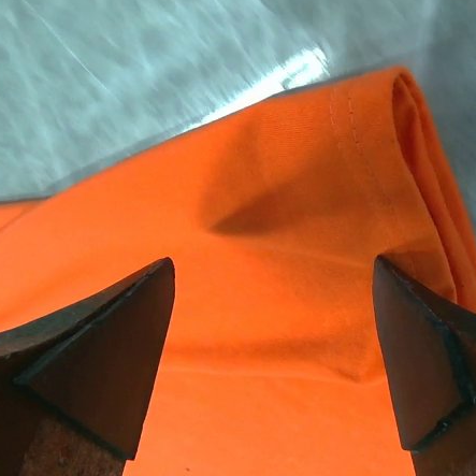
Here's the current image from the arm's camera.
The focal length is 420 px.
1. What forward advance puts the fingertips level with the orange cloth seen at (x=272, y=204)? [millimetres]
16
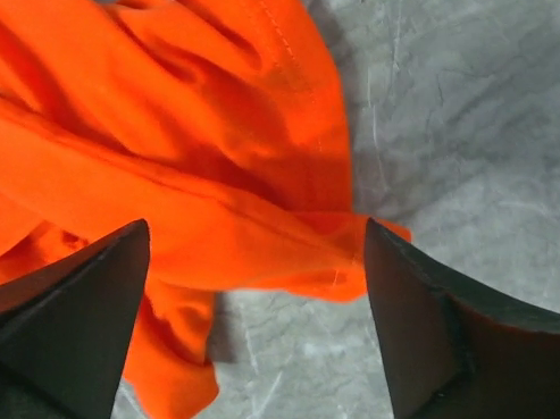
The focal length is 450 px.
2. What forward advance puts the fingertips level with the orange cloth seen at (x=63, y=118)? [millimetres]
63
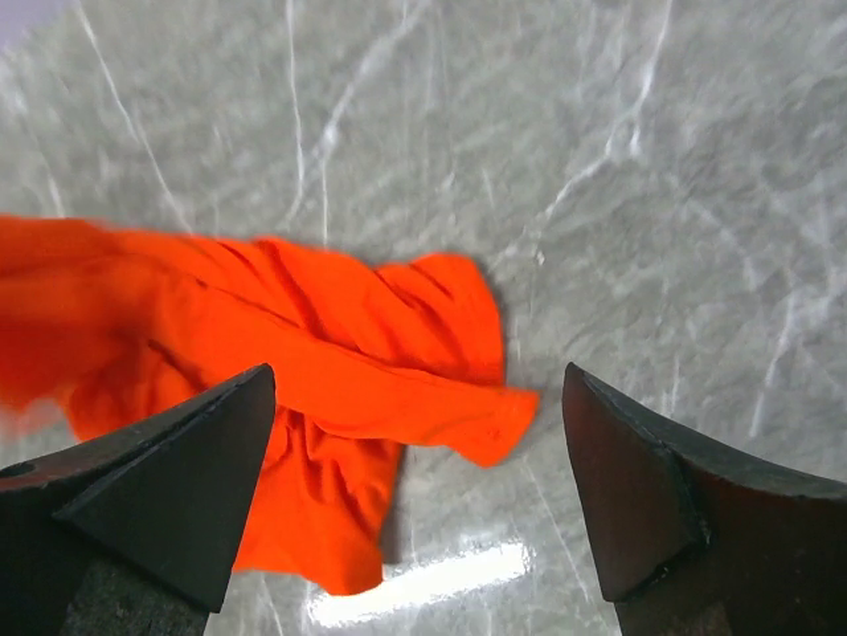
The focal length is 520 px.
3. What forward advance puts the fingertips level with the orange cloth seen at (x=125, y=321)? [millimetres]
159
